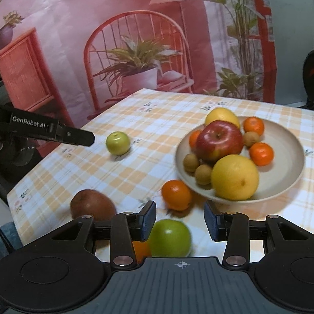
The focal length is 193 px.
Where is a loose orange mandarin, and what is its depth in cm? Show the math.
Location: (176, 194)
Endpoints: (177, 179), (177, 212)
Span in the image = 212 - 179 = 33 px
Actual span ~ 4.0 cm
Depth = focal length * actual span / span in the image = 193 * 4.0 / 33 = 23.4 cm
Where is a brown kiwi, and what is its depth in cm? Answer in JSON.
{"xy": [92, 205], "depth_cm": 20.4}
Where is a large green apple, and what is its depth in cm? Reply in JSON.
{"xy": [169, 238], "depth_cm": 16.3}
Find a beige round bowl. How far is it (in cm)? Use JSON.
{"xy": [291, 155], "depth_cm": 25.9}
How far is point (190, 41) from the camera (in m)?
0.673
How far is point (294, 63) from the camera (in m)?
1.143
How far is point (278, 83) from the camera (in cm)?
123.1
